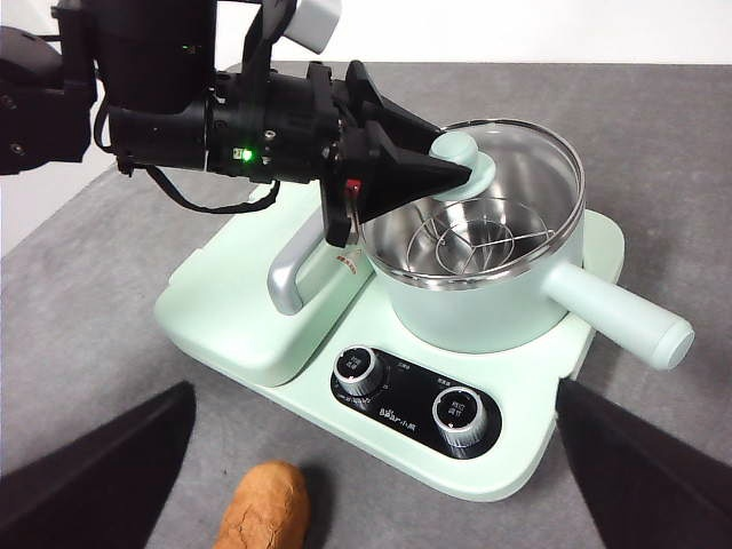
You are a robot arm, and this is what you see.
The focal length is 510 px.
distance from the potato located at 264,508 to the mint-green small steamer located at 480,310 is roughly 20.2 centimetres
The scene depth at the mint-green small steamer located at 480,310 is 33.8 centimetres.
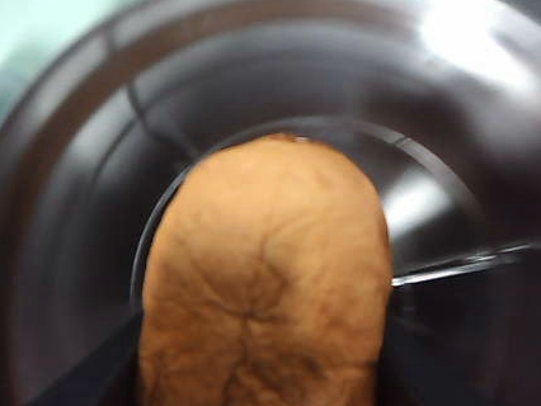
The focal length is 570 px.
distance from point 405,320 to the potato located at 264,308 is roughly 6.9 centimetres
The scene depth at point 201,357 is 10.1 centimetres.
